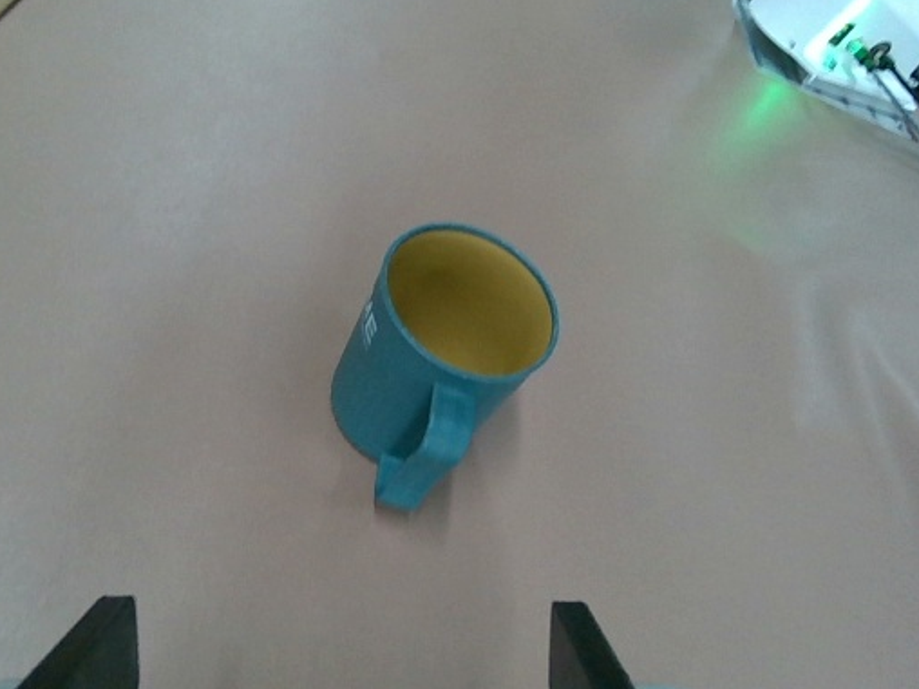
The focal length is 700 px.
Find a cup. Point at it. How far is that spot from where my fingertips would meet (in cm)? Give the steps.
Where the fingertips would meet: at (346, 614), depth ≈ 16.4 cm
Cup: at (431, 360), depth ≈ 26.8 cm
Ahead = object depth − fingertip depth = 26.8 − 16.4 = 10.4 cm
Right of the fingertips ≈ 2.6 cm
Down from the fingertips ≈ -5.8 cm
Straight-line distance = √(ahead² + right² + down²) = √(10.4² + 2.6² + (-5.8)²) = 12.2 cm
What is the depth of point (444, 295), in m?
0.333
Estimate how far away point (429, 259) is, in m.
0.316
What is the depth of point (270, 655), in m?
0.278
